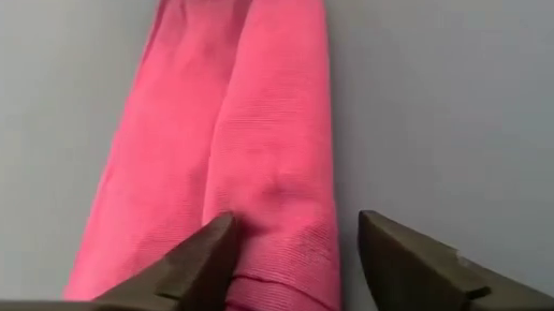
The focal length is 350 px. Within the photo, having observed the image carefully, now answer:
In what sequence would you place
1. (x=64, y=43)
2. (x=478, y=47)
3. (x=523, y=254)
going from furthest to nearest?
(x=64, y=43) → (x=478, y=47) → (x=523, y=254)

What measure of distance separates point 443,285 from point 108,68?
0.228 m

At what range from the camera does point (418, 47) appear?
0.484 ft

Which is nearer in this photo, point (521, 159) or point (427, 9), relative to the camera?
point (521, 159)

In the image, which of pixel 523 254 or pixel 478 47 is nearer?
pixel 523 254

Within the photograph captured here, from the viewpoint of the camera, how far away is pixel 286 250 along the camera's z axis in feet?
0.315

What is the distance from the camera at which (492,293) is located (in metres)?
0.060

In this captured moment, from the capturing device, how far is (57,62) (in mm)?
256

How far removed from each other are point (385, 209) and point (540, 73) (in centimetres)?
7.3

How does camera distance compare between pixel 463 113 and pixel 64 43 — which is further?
pixel 64 43

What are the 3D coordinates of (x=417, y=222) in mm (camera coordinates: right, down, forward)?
(43, 21, 108)

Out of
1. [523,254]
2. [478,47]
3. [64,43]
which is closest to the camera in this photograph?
[523,254]

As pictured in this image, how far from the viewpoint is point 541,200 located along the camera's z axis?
10.1cm

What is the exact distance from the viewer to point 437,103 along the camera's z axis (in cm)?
12.9

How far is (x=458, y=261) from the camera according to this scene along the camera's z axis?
73 millimetres

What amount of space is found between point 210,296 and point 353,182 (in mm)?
67

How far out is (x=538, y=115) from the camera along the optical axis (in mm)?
115

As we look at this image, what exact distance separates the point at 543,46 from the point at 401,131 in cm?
5.9

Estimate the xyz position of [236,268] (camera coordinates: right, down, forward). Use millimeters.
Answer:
(-12, 33, 98)

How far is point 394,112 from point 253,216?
0.223 feet

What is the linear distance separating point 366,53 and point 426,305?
115mm

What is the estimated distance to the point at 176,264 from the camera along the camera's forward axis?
69 millimetres

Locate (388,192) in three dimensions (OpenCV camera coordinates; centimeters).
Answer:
(3.7, 1.2, 11.6)
